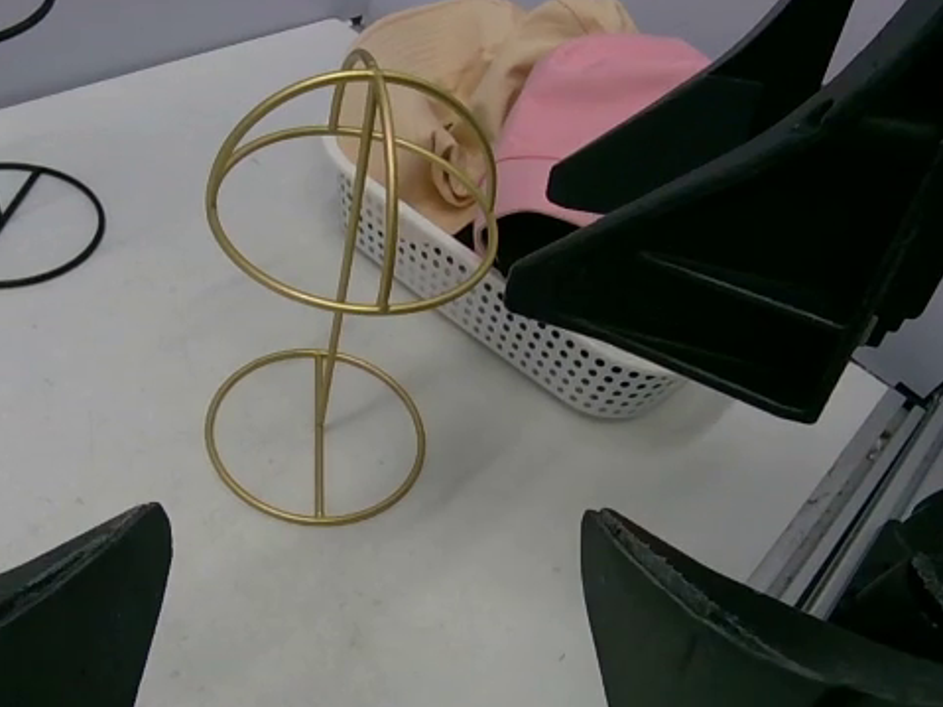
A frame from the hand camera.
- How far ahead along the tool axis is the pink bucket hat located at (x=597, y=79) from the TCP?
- 0.402 metres
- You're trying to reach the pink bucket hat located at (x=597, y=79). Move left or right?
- right
